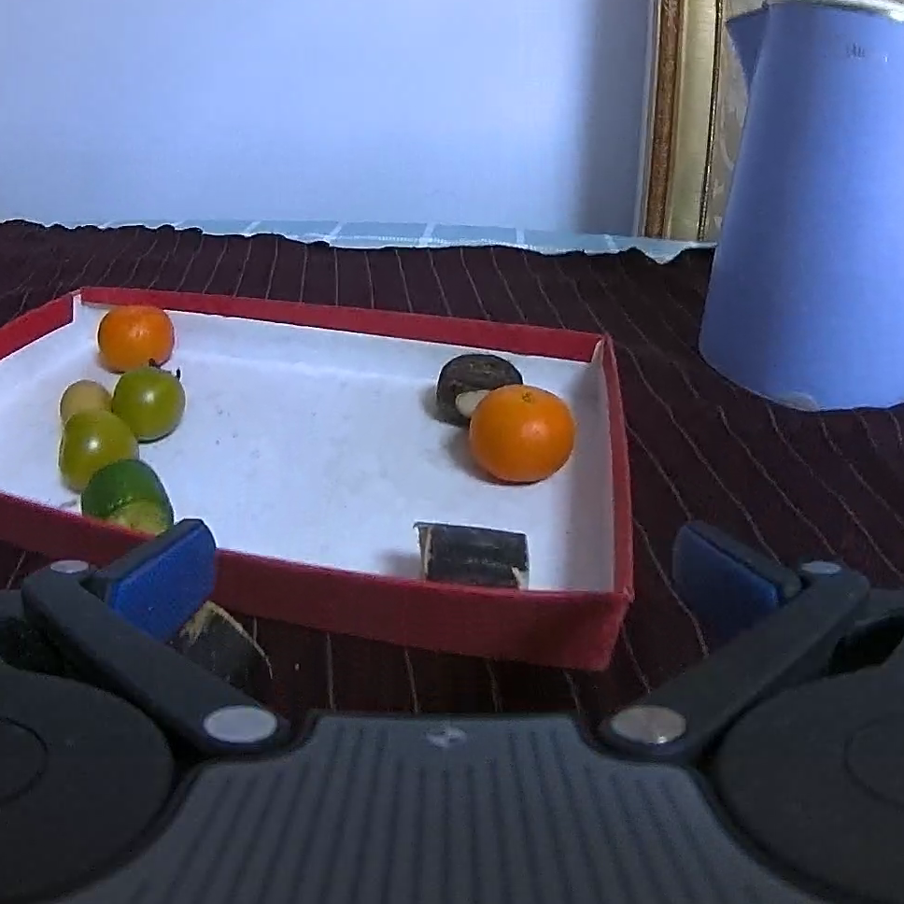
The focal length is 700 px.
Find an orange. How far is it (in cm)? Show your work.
Position in the image: (523, 430)
Opposite edges: (471, 418), (571, 451)
Size in pixels = √((571 - 471)² + (451 - 418)²) = 105 px
Physical size ≈ 4.2 cm
Distance = focal length × physical size / size in pixels = 700 × 4.2 / 105 = 28.0 cm
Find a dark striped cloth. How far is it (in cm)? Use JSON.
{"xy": [891, 494], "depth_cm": 26.8}
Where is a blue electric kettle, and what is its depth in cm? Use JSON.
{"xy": [834, 287], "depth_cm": 32.8}
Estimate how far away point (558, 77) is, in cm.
82.4
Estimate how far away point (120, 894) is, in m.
0.034
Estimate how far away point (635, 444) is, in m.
0.312
